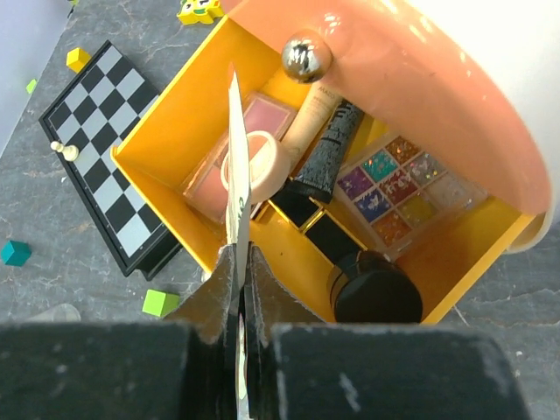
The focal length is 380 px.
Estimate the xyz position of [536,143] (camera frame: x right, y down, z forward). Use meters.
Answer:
(0.081, -0.021, 0.127)

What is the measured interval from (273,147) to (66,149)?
34.7 centimetres

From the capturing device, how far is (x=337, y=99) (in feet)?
0.914

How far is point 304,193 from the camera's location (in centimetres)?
24.9

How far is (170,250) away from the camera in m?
0.415

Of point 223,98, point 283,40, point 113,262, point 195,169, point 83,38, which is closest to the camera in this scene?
point 283,40

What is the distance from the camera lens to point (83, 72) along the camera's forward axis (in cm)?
52.0

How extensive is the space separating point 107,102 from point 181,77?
0.284m

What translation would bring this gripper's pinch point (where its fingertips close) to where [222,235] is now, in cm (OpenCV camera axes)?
(-2.9, 0.2, 13.5)

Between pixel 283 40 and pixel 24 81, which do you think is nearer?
pixel 283 40

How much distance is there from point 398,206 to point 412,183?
1.7 centimetres

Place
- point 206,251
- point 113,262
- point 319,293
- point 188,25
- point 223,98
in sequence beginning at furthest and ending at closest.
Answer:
point 188,25
point 113,262
point 223,98
point 319,293
point 206,251

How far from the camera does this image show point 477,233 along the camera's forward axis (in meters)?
0.207

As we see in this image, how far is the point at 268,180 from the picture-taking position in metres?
0.247

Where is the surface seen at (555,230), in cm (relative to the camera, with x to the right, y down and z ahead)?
(20.8, 1.6, 30.4)

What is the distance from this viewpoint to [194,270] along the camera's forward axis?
40.5 cm

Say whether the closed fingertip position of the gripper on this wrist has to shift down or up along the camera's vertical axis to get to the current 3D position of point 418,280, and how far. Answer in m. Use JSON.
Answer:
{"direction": "down", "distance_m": 0.022}

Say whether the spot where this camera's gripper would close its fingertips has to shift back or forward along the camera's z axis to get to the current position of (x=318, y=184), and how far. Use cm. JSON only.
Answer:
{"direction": "forward", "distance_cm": 9.7}

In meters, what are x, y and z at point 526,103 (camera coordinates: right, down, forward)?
(0.074, -0.032, 0.121)

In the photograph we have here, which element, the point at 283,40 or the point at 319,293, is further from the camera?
the point at 319,293

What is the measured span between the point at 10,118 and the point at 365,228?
28.82 inches

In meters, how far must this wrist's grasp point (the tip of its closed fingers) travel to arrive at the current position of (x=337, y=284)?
0.079

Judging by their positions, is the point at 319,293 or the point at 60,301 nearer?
the point at 319,293

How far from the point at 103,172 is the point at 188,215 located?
0.236 meters

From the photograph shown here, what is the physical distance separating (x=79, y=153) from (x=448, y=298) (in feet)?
1.536

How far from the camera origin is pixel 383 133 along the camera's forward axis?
265 mm

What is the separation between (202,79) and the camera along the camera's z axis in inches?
10.43
